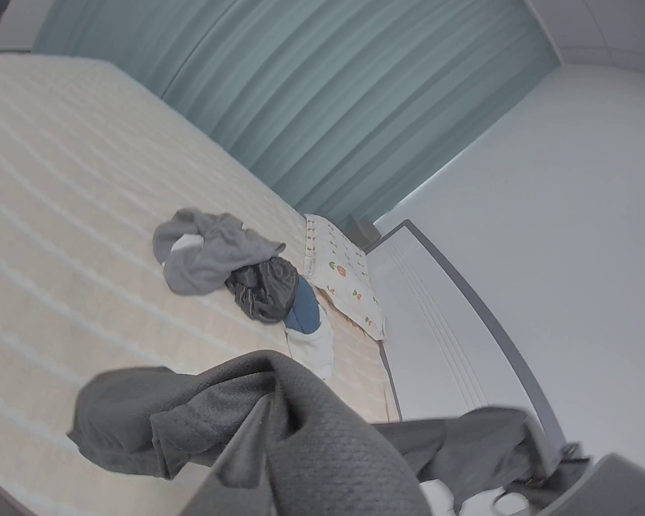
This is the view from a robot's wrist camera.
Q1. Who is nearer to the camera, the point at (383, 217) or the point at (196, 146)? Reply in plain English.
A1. The point at (196, 146), by the look of it.

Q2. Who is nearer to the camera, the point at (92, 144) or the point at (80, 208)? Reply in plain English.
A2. The point at (80, 208), by the look of it.

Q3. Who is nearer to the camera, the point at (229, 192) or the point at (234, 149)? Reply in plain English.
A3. The point at (229, 192), by the look of it.

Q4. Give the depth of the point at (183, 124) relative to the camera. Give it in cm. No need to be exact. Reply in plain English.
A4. Somewhere near 94 cm.

